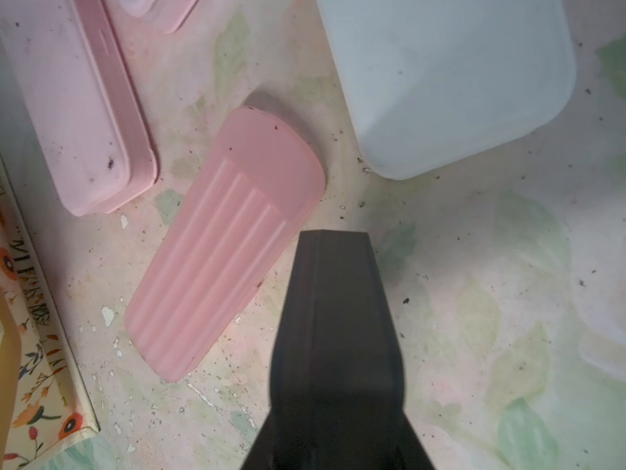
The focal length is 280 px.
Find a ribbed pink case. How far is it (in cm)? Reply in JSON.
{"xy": [224, 257], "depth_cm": 19.1}
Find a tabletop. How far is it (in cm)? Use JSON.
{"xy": [530, 278], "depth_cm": 14.4}
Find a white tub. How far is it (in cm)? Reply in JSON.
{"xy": [444, 63], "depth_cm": 11.8}
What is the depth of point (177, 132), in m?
0.214
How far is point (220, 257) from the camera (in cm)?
19.3
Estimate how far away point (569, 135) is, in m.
0.130
